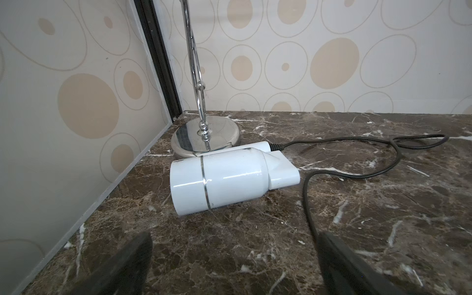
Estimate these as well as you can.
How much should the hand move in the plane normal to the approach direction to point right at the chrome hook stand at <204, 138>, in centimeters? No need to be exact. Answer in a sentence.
The sideways and vertical offset from the gripper's axis to the chrome hook stand at <204, 138> is 6cm left and 5cm down.
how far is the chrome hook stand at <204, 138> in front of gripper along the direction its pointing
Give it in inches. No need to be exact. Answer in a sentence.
For the fingertips to be even with the chrome hook stand at <204, 138>, the arm must advance 10in.
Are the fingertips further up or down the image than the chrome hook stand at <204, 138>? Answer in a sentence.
In the image, the fingertips appear further down.
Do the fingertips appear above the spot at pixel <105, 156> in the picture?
No.
